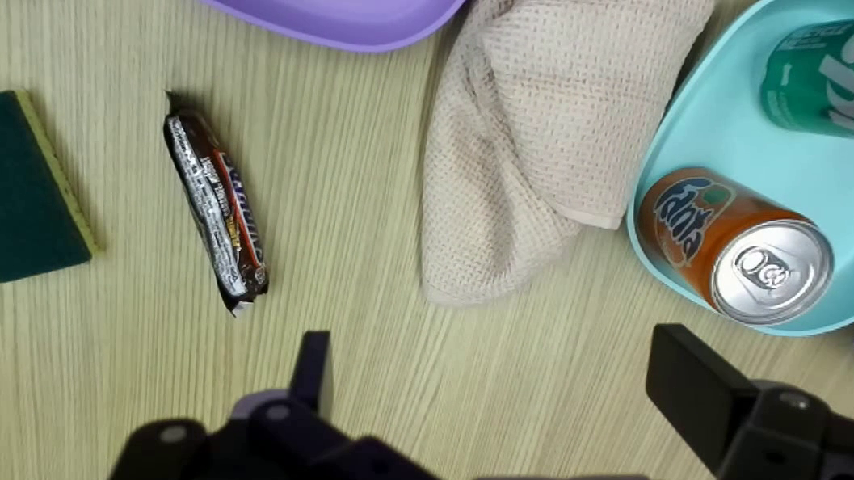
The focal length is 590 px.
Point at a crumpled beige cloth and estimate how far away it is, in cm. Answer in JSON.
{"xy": [544, 138], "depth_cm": 29.4}
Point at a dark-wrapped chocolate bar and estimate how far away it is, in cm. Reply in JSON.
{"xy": [218, 214], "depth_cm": 36.1}
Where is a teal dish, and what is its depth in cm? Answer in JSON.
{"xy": [788, 179], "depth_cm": 35.9}
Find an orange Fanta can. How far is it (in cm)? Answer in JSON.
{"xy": [739, 243], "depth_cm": 27.1}
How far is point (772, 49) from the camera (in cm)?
33.1
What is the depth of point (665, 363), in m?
0.150
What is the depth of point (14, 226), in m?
0.372
